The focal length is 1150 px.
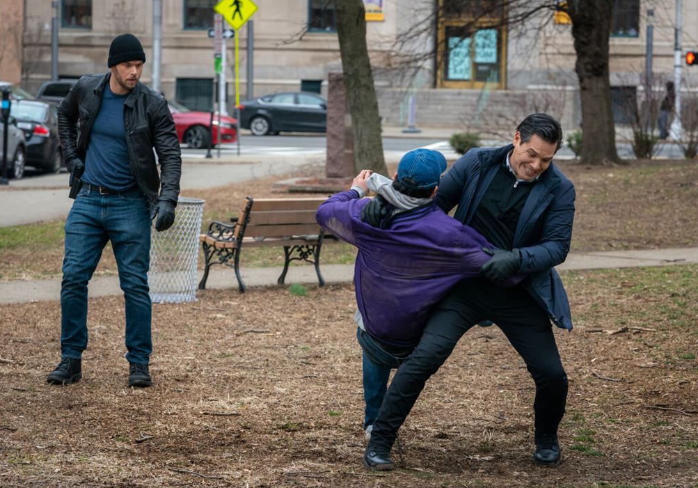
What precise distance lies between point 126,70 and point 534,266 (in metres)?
2.70

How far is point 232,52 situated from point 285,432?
137 ft

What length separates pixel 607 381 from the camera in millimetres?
6910

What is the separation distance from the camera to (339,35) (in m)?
14.6

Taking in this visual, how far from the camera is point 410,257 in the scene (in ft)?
15.6

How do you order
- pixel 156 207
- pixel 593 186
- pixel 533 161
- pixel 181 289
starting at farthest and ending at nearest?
pixel 593 186 > pixel 181 289 > pixel 156 207 > pixel 533 161

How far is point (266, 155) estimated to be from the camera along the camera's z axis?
90.3 feet

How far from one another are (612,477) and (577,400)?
1485 millimetres

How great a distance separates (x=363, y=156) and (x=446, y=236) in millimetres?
10257

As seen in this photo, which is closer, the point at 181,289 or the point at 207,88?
the point at 181,289

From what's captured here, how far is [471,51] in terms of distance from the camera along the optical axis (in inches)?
1688

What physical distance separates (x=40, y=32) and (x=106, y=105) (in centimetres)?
4257

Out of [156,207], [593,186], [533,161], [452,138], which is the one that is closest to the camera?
[533,161]

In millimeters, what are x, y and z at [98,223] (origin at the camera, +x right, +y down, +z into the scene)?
(-1391, -112, 6371)

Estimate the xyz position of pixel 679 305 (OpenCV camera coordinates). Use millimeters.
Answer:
(2612, 484, 9055)

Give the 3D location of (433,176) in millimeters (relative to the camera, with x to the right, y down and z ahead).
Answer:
(346, -278, 4718)

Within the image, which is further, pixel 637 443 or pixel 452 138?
pixel 452 138

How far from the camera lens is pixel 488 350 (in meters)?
7.84

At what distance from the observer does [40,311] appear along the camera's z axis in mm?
8741

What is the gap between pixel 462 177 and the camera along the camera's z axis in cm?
496

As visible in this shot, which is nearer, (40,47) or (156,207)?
(156,207)

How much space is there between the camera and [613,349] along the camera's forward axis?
7722mm

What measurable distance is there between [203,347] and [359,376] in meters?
1.25
